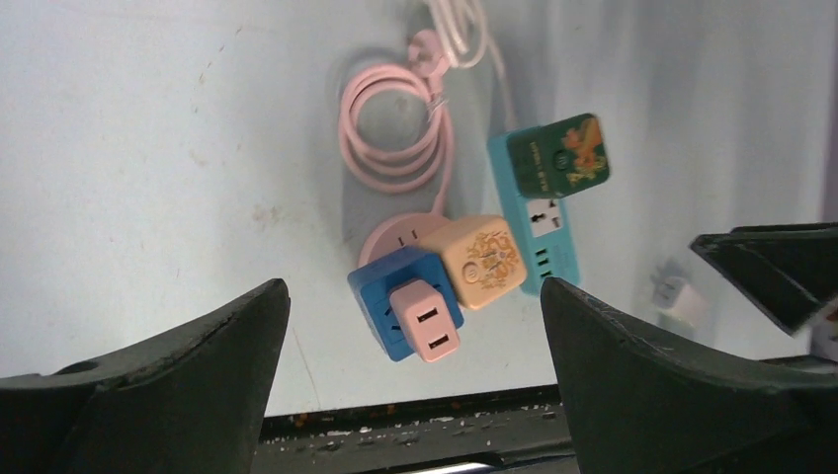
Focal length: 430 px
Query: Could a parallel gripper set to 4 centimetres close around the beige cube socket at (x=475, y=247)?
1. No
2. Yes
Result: 1. No
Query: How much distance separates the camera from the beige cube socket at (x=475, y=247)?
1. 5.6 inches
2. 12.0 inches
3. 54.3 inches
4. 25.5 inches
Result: 2. 12.0 inches
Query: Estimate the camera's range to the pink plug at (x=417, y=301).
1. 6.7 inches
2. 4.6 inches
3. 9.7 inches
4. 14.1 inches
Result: 3. 9.7 inches
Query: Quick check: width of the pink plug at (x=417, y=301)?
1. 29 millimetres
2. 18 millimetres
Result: 1. 29 millimetres
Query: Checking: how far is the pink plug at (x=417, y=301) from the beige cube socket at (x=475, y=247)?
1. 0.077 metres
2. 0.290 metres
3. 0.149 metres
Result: 1. 0.077 metres
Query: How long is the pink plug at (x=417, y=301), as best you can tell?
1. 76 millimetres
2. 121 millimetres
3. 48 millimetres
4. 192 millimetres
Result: 3. 48 millimetres
